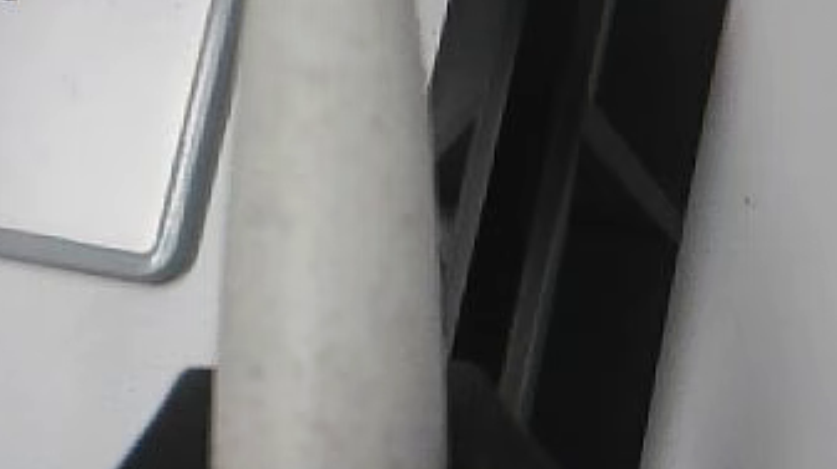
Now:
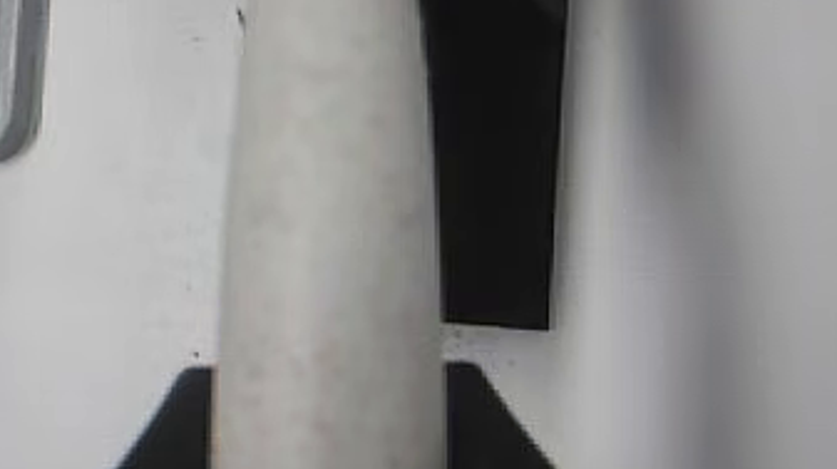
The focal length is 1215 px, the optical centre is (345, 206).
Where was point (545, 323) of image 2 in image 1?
out of view
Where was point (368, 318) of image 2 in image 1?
moved
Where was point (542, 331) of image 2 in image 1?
out of view
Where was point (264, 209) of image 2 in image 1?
moved
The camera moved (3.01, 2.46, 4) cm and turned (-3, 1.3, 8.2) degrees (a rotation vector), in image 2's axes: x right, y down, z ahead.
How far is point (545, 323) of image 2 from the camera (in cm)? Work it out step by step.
In image 1: out of view, so can't triangulate
Depth by eye: about 29.8 cm
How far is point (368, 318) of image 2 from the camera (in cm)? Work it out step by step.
In image 1: it moved, so can't triangulate
Depth by eye: about 9.2 cm
